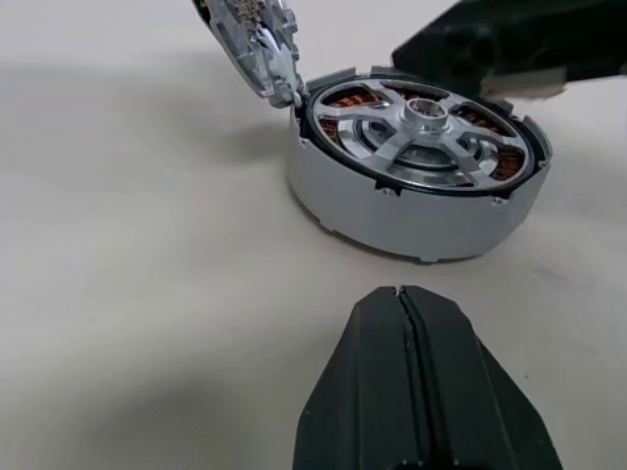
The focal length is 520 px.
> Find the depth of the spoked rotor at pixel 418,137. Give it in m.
About 0.180 m
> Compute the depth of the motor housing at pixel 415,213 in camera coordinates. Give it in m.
About 0.166 m
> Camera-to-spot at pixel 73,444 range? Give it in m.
About 0.115 m
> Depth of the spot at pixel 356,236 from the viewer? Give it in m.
About 0.179 m
